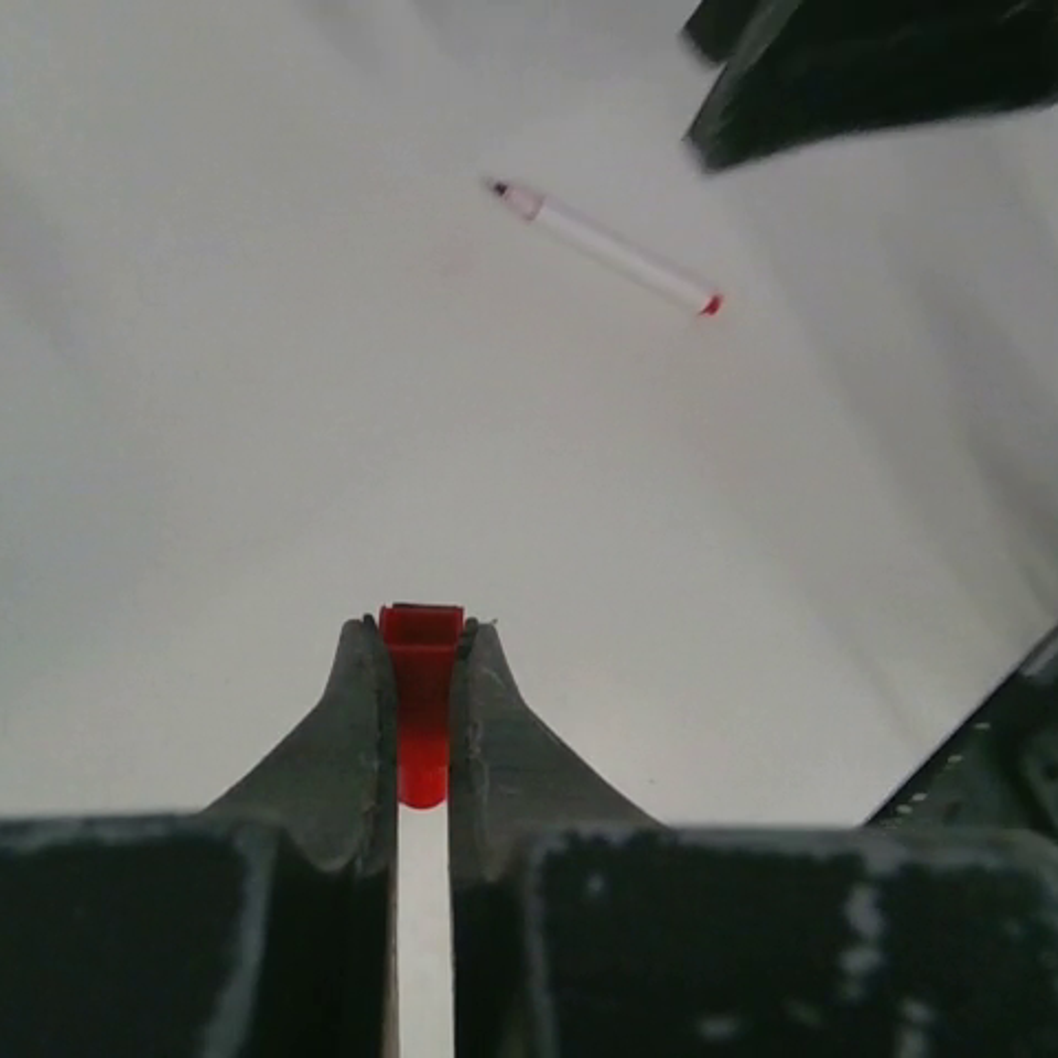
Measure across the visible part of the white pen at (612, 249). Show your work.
Real size ≈ 9.2 cm
Edges: (486, 181), (718, 307)
Size in pixels = sqrt((718 - 486)^2 + (307 - 181)^2) = 264 px
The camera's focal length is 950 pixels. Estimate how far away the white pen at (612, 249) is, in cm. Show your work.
Depth = focal length * real size / size in pixels = 950 * 9.2 / 264 = 33.1 cm
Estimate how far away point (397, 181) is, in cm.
29.4
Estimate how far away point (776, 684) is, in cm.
31.8
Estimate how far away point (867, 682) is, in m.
0.331
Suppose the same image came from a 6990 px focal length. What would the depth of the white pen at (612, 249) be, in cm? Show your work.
Depth = focal length * real size / size in pixels = 6990 * 9.2 / 264 = 243.6 cm
